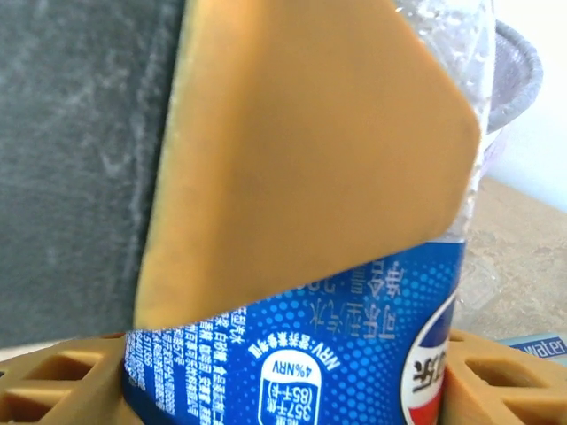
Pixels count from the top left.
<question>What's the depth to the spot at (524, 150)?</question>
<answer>52.7 cm</answer>
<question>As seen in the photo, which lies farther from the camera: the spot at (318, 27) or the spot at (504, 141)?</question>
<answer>The spot at (504, 141)</answer>
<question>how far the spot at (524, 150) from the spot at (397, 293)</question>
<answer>59.9 cm</answer>
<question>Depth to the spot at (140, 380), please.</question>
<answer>6.2 cm</answer>
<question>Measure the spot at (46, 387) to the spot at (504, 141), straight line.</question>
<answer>63.9 cm</answer>
